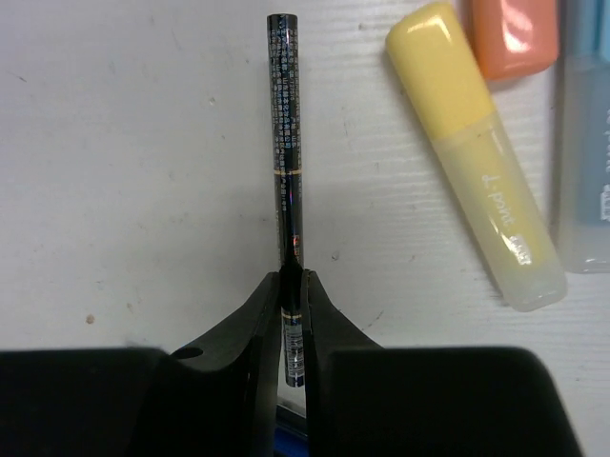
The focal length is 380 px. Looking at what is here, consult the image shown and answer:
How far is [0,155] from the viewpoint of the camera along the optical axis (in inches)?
6.74

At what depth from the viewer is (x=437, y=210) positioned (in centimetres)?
15.1

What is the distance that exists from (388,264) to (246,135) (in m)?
0.080

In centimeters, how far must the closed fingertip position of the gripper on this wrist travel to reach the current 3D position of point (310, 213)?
2.9

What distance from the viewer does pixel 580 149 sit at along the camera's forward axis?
0.424ft

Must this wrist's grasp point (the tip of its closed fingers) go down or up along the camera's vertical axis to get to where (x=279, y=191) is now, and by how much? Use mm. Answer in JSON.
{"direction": "up", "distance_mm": 33}

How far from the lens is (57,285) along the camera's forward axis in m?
0.185

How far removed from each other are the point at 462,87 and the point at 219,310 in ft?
0.446

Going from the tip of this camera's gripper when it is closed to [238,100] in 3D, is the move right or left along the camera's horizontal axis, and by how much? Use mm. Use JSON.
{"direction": "left", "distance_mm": 22}

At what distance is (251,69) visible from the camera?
0.147m

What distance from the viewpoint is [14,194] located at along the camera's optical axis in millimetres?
176

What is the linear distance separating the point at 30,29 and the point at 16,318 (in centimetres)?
14.0

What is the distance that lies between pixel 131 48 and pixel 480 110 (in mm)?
136

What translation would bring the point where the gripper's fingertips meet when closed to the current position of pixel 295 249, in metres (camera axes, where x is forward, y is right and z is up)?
(-0.011, 0.001, 0.012)

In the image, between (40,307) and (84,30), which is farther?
(40,307)

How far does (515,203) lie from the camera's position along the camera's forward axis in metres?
0.132

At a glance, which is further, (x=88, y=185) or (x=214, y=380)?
(x=88, y=185)

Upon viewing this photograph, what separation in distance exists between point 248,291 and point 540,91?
0.141 m

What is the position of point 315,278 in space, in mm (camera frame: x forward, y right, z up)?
(133, 3, -17)

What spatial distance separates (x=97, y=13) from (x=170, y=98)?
43 mm

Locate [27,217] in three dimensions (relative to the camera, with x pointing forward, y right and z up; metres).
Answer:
(0.178, -0.134, 0.007)

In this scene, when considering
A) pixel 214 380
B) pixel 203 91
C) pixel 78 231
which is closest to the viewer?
pixel 214 380

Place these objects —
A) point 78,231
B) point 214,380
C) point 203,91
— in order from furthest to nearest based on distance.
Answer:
point 78,231 > point 203,91 > point 214,380

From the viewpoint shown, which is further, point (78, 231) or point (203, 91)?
point (78, 231)

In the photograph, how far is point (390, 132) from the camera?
0.146 m

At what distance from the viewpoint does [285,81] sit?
0.388 feet

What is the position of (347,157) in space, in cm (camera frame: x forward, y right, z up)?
(15.1, 1.6, 2.9)
